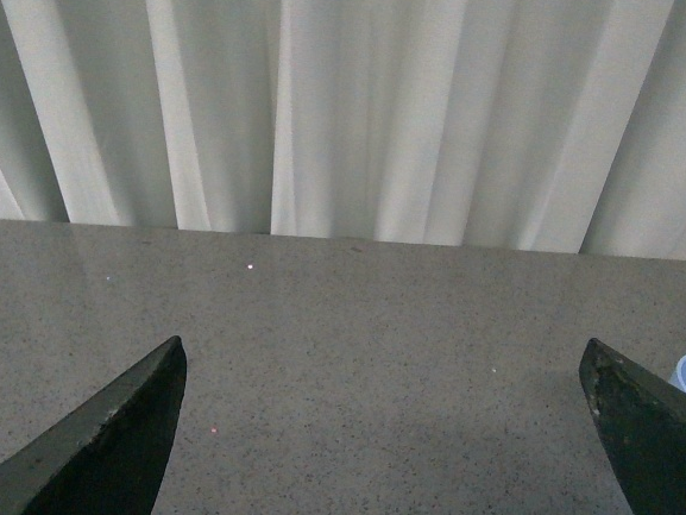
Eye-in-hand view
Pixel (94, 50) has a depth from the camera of 54.4 cm.
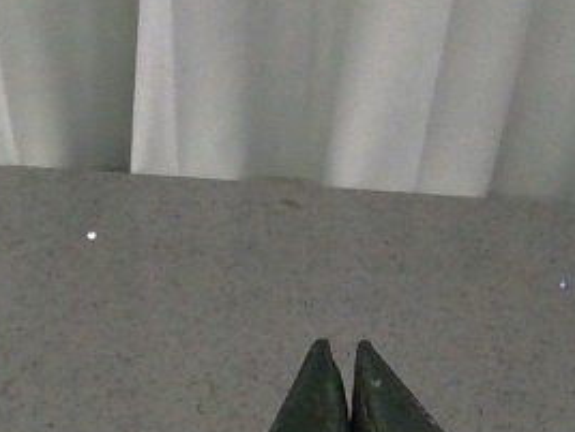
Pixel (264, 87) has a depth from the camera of 61.6 cm.
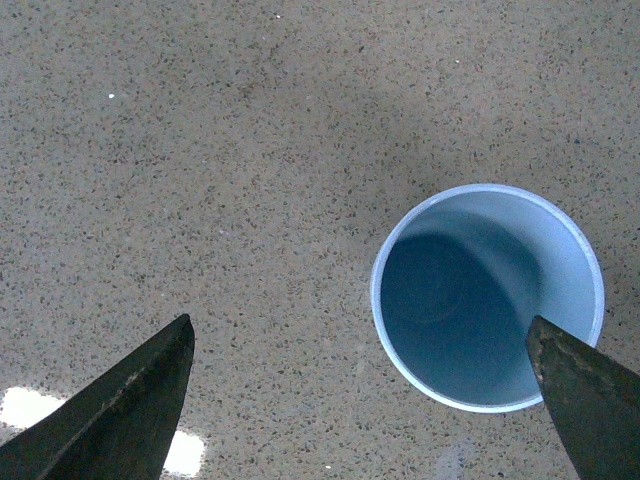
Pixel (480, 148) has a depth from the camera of 24.9 cm.
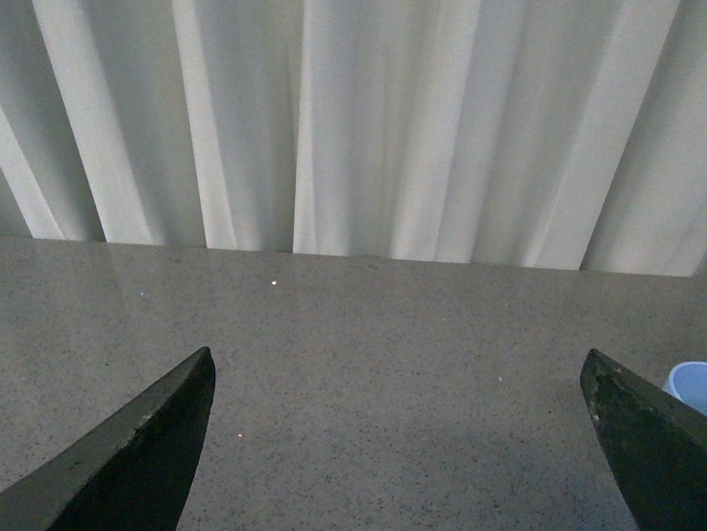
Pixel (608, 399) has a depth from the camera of 8.9 cm.
